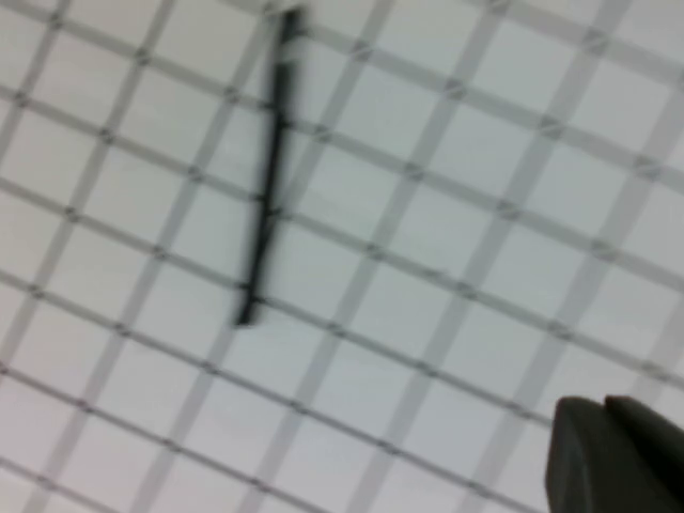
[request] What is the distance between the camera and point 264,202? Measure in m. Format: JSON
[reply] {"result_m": 0.305}
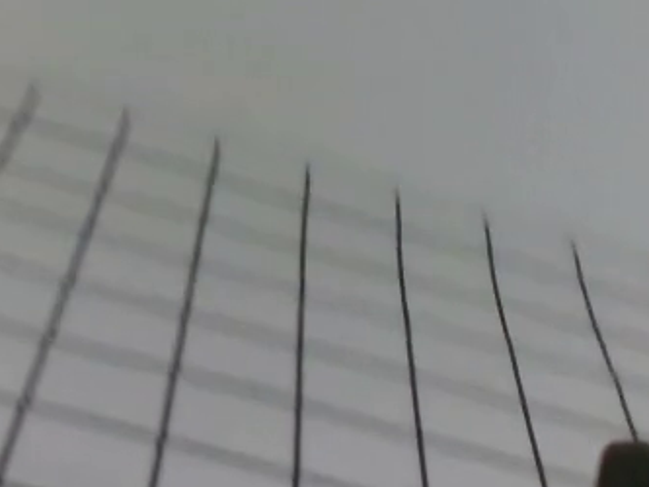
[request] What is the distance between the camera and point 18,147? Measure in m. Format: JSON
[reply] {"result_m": 0.463}
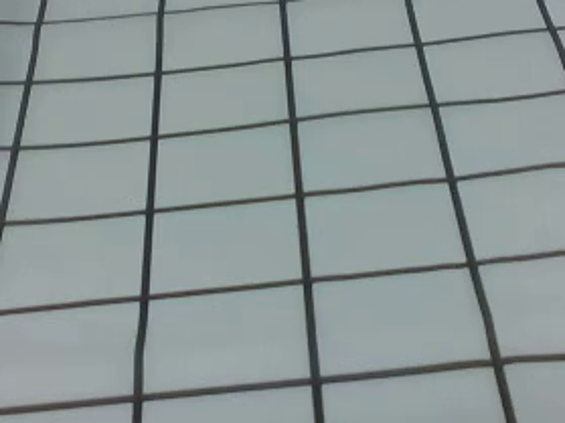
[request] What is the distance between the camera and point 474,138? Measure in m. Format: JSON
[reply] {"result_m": 0.417}
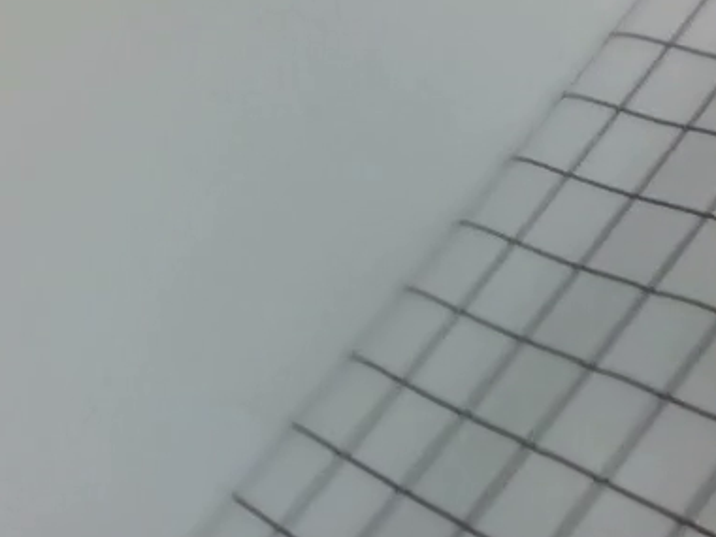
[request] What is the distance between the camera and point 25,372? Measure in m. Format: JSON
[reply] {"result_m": 0.447}
